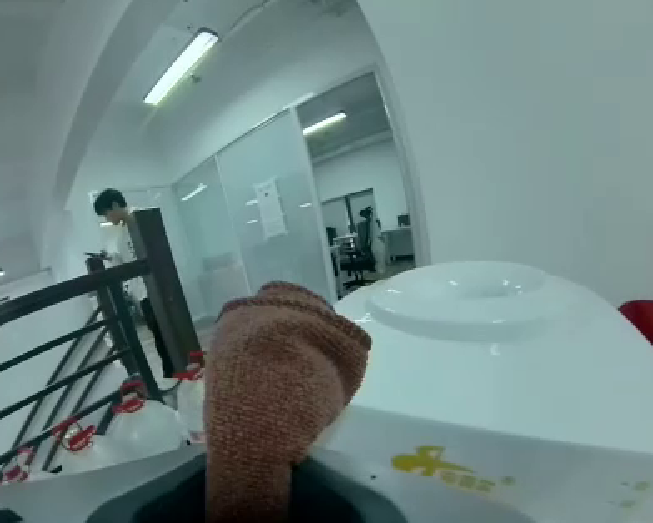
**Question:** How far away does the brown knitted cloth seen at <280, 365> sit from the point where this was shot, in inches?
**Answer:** 2.8in

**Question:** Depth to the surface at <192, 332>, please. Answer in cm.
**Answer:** 123.8cm

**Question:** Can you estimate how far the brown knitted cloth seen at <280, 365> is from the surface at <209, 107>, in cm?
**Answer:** 382.8cm

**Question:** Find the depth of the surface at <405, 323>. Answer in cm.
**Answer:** 17.2cm

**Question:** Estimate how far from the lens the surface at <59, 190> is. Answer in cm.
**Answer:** 168.2cm

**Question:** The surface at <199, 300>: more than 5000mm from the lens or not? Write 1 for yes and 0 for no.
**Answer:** 0

